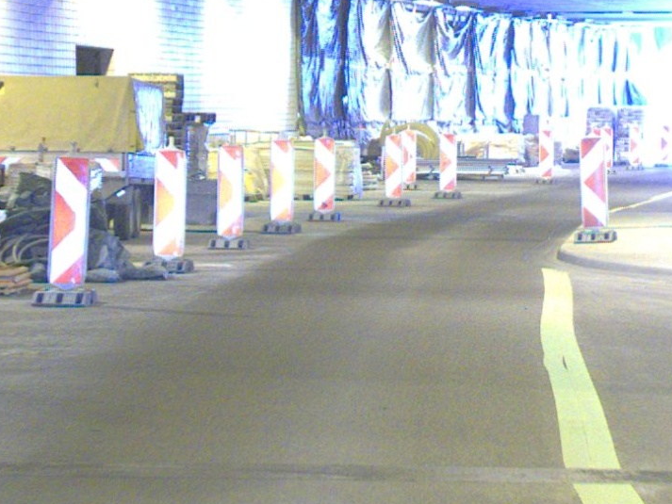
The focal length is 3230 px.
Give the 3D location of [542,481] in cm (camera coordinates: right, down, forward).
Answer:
(88, 97, 1374)

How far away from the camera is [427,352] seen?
2114 centimetres

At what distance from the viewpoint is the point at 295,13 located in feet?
219

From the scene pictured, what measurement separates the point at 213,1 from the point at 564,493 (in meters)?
46.1

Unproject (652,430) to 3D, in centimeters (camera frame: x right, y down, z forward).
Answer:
(156, 88, 1598)

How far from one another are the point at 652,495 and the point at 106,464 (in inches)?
101

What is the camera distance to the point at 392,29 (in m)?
76.9

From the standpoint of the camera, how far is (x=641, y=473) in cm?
1407

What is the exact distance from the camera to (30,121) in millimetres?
37550

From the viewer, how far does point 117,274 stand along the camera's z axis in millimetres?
29192

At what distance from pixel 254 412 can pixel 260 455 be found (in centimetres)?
215

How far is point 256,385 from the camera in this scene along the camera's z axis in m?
18.1

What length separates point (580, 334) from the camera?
23.0 meters

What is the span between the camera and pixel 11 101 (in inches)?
1478

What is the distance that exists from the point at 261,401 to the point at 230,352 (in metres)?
3.18

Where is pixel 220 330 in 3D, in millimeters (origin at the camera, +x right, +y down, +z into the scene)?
(-824, 551, 23029)

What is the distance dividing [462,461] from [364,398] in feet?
10.5
